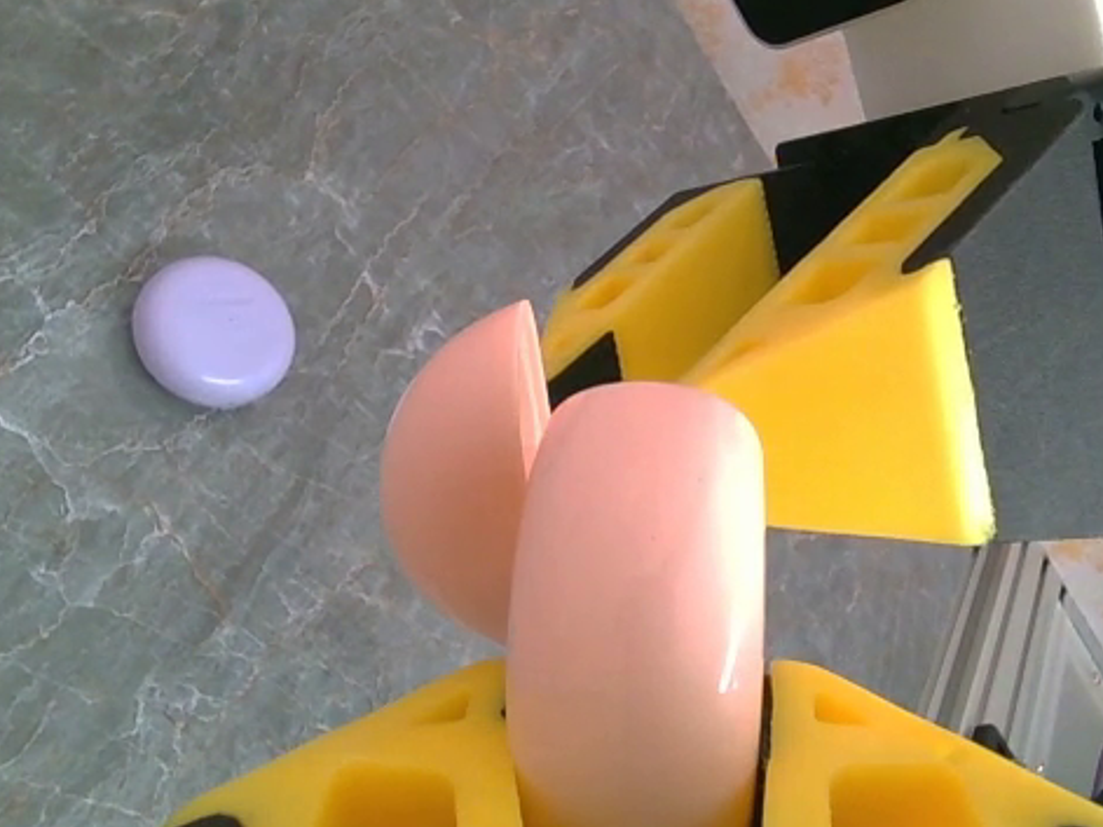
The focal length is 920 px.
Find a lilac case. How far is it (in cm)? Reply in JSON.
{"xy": [216, 331], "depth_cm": 28.5}
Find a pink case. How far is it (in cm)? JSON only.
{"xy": [631, 680], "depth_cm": 6.4}
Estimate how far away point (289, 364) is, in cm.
30.6
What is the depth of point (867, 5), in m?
0.155
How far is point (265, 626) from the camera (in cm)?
28.4
